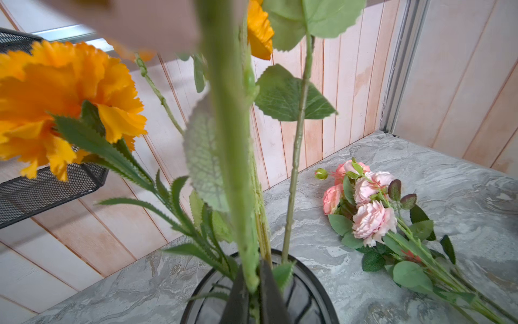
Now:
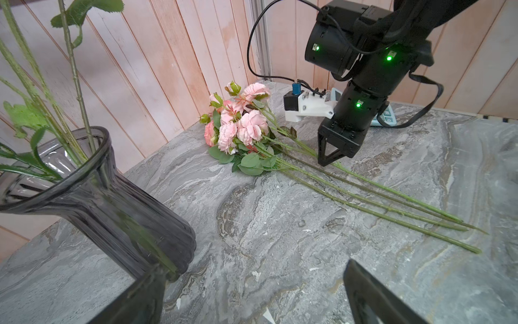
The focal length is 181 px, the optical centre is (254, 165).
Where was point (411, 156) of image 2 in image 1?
out of view
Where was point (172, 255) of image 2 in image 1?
out of view
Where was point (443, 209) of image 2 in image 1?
out of view
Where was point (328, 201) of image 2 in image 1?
out of view
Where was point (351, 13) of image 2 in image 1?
moved
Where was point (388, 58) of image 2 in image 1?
moved
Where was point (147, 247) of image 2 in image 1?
out of view
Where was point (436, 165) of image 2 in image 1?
out of view
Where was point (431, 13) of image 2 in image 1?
moved
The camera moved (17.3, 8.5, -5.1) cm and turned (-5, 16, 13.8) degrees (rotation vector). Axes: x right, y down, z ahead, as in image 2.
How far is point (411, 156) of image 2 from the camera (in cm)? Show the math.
Match in image 1: out of view, so can't triangulate
Depth ≈ 35.1 cm
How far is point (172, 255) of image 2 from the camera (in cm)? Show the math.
Match in image 1: out of view, so can't triangulate
Depth ≈ 23.7 cm
